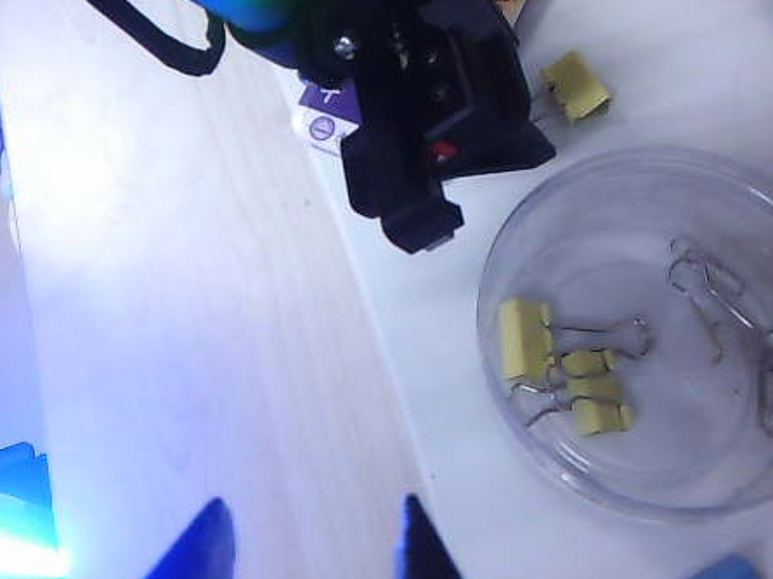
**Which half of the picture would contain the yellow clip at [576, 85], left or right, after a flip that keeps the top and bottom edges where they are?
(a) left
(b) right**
a

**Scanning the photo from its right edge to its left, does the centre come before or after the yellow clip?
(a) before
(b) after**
b

